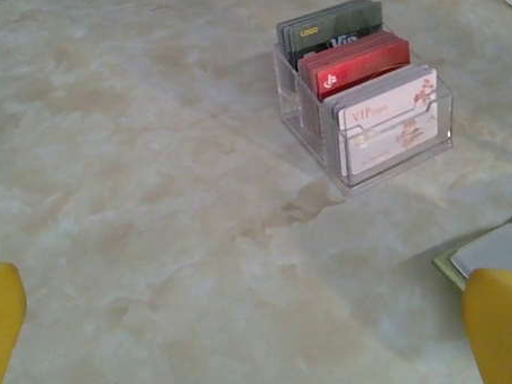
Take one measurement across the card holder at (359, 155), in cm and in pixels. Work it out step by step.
Physical size ≈ 13.9 cm
Opposite edges: (280, 114), (451, 146)
Size in pixels = √((451 - 280)² + (146 - 114)²) = 174 px
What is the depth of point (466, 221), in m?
0.30
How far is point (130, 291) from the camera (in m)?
0.28
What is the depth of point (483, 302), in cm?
8.7
